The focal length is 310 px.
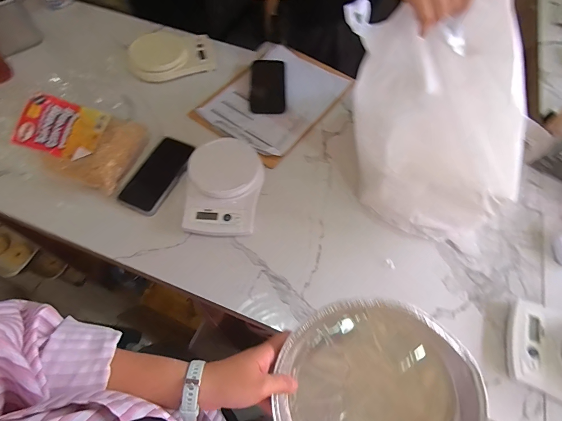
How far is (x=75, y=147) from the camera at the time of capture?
54.6 centimetres

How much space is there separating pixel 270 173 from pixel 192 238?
191 millimetres

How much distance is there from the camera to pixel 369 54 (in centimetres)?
42.9

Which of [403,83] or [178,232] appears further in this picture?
[178,232]

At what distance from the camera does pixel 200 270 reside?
0.510 m

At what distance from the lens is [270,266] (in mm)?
518

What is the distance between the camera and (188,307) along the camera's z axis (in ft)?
3.291

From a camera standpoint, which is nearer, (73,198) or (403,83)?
(403,83)

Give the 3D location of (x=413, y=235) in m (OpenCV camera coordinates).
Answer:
(0.232, 0.044, 0.550)

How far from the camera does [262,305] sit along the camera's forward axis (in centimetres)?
48.0

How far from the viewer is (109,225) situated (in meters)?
0.552

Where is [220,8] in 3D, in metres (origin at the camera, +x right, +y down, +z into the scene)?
(-0.252, -0.835, 1.304)

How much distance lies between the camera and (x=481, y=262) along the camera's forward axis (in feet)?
1.745

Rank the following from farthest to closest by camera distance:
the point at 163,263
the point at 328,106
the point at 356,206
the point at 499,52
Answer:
the point at 328,106 → the point at 356,206 → the point at 163,263 → the point at 499,52

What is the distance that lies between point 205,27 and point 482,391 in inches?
58.65

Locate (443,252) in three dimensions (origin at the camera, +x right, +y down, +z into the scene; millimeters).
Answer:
(281, 73, 539)

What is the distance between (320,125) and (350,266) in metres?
0.317

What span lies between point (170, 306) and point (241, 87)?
73.0 centimetres

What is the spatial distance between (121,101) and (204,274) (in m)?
0.431

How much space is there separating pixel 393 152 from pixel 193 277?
0.368 metres

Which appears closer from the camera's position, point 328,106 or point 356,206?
point 356,206

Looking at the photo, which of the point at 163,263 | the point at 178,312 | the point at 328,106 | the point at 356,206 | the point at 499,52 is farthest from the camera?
the point at 178,312

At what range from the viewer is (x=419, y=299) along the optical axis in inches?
19.64
